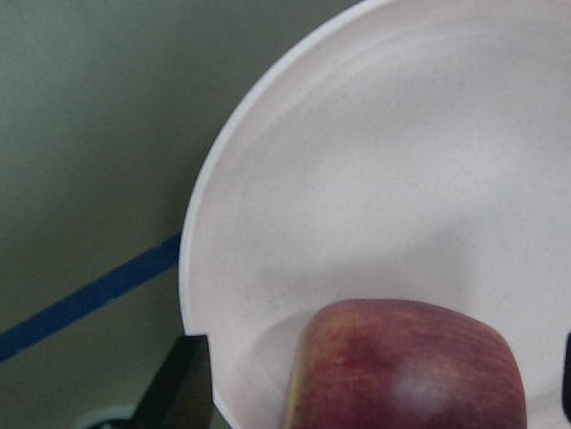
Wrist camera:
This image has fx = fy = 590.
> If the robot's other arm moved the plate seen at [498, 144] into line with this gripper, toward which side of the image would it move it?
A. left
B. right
A
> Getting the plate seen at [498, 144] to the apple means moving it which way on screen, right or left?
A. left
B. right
A
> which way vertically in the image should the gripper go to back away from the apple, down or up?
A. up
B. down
A
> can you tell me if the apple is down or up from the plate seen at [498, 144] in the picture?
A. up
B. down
B
